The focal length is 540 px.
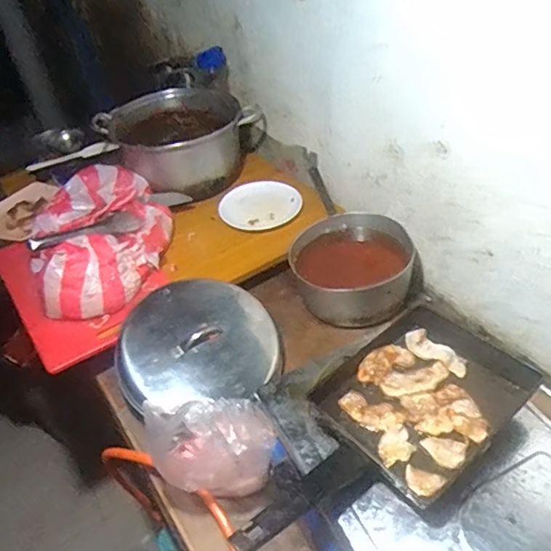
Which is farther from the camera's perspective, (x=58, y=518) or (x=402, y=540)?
(x=58, y=518)

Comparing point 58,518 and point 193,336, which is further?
point 58,518

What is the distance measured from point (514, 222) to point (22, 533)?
158.8 cm

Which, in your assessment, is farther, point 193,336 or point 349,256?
point 349,256

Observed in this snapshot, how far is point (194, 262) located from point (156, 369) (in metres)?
0.329

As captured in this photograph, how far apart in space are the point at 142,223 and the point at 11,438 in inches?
46.34

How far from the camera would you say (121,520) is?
4.978 feet

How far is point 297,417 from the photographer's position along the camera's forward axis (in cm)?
77.8

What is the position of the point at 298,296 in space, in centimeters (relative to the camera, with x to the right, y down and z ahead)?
(4.7, 4.4, 111.7)

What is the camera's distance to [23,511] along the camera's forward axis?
1.660 m

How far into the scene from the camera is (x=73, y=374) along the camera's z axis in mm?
1956

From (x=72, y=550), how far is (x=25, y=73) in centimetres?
171.9

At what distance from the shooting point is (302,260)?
1135 millimetres

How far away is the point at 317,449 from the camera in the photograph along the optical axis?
747 mm

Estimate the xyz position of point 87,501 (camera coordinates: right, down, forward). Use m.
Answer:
(-0.564, 0.678, 1.621)

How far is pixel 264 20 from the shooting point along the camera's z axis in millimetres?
1154

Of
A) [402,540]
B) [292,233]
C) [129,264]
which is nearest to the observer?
[402,540]

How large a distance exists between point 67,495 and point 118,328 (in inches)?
37.09

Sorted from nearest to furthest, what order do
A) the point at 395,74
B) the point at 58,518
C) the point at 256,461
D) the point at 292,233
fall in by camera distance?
the point at 256,461 < the point at 395,74 < the point at 292,233 < the point at 58,518

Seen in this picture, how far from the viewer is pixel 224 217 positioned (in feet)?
3.997

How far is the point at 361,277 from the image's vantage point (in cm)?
110.6

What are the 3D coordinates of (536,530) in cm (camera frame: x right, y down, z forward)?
(30.3, 29.5, 62.6)
